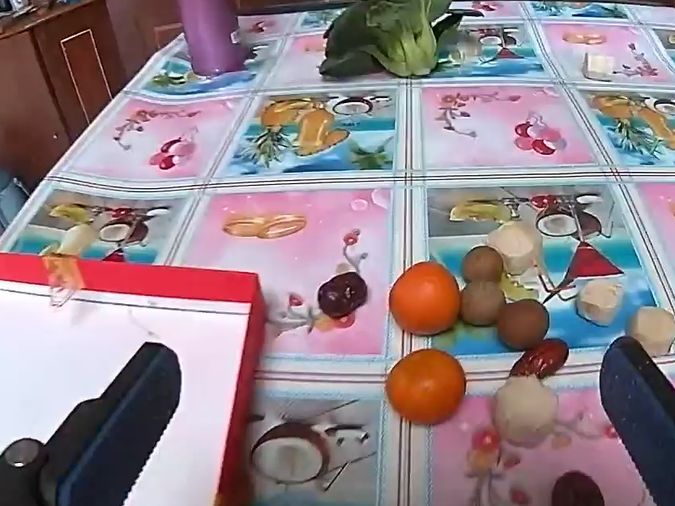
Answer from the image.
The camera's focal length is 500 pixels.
If this image had been mistakenly mirrored left-to-right, on which side of the dates would the oranges appear, left or right? Right.
Sorting the dates and the oranges by pixel row counted from the top, smallest first, which ends up first in the list: the oranges or the dates? The oranges.
Is a rightward move in the image the correct choice for getting from the dates to the oranges? No.
If a curtain were drawn across the photo starting from the left edge, would the red box located at (20, 409) be hidden before the centre is? Yes.
